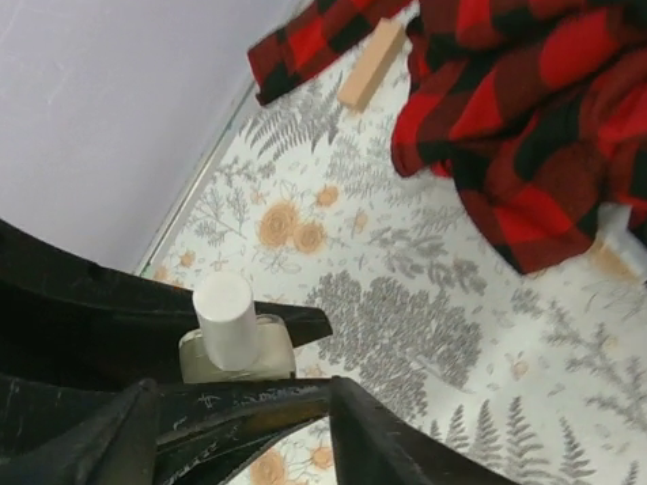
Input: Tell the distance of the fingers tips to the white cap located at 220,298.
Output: 2.8cm
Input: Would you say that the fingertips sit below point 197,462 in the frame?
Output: no
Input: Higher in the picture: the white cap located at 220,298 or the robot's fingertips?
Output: the white cap located at 220,298
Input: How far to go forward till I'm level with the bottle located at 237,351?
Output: 2.2cm
